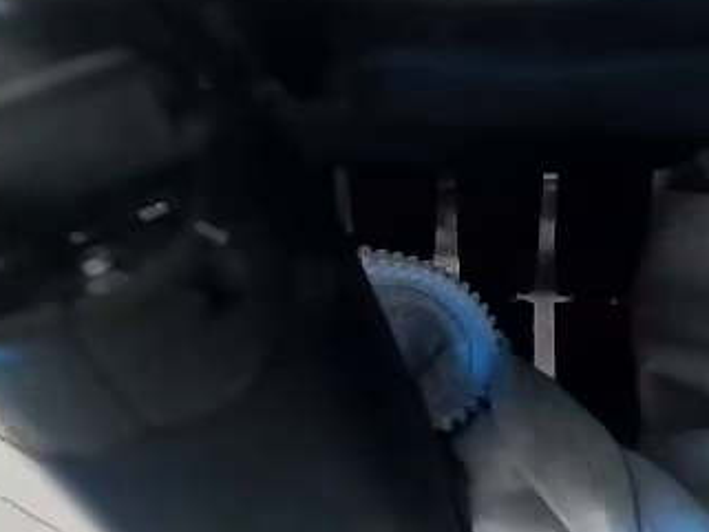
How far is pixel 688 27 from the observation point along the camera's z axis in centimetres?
6.3

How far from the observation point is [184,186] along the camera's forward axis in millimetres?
55

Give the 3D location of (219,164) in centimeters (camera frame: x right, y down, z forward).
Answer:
(-1.0, -0.7, 5.5)

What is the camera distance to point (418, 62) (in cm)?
6.6

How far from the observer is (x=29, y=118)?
0.057 metres

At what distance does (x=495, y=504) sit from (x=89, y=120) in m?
0.055

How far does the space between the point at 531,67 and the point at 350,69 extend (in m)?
0.017

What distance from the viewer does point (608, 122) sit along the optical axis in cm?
7.4

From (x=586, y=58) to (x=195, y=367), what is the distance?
46 mm

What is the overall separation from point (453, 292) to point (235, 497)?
3.3 centimetres

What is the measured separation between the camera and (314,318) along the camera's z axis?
0.060 metres

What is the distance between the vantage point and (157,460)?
0.062m

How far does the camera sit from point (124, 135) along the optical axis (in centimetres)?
5.6

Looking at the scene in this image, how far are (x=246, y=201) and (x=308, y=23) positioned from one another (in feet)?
0.059

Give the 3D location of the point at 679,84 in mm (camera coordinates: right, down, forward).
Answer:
(33, -19, 68)

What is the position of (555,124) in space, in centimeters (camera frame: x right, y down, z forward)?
(2.2, -1.5, 7.4)

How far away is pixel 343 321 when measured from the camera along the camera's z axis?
6.2cm
